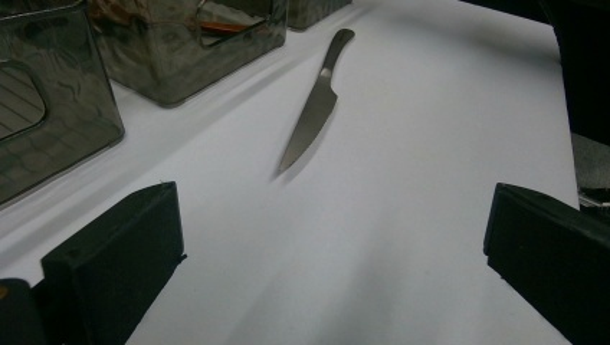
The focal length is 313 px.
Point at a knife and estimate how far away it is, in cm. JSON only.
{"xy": [313, 116], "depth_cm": 22.2}
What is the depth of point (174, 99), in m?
0.21
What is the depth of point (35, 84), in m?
0.14
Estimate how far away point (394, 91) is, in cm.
27.4
